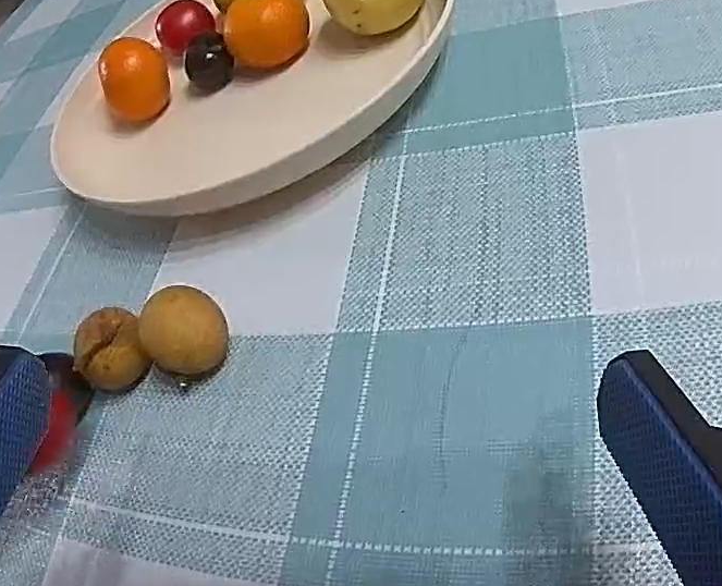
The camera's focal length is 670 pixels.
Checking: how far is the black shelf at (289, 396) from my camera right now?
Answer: No black shelf in view, so I can't say.
Could you tell me how far apart the point at (210, 15) and the point at (117, 143) really are?
Answer: 9.1 cm or so.
Looking at this photo, is the point at (260, 280) farther from the camera than the brown fruits at (154, 336)? True or false?
Answer: true
What distance is there between the point at (586, 285) and the point at (721, 211)?
Answer: Just about 5.2 cm.
